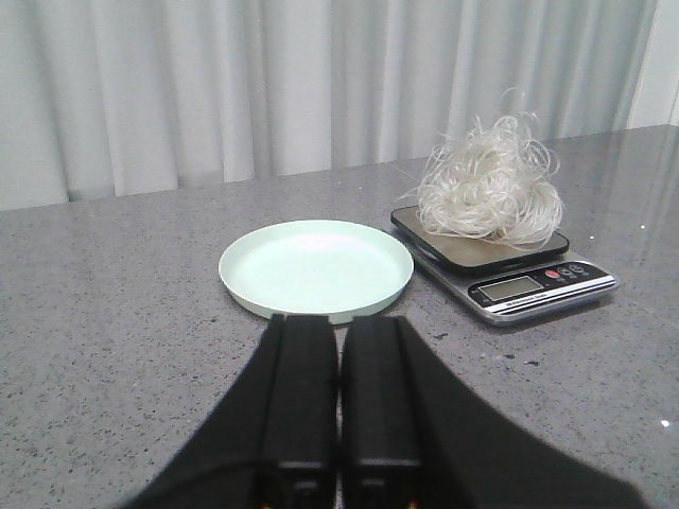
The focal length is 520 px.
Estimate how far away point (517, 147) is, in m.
0.516
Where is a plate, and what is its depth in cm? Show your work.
Pixel: (341, 270)
Edges: (220, 261), (409, 279)
Size in the image = sqrt((409 - 220)^2 + (279 - 261)^2) = 190 px
Real size ≈ 18.0 cm
Depth = focal length * real size / size in the image = 520 * 18.0 / 190 = 49.3 cm
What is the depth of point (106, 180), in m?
0.706
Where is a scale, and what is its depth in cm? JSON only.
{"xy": [510, 285], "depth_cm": 45.1}
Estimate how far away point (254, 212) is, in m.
0.664
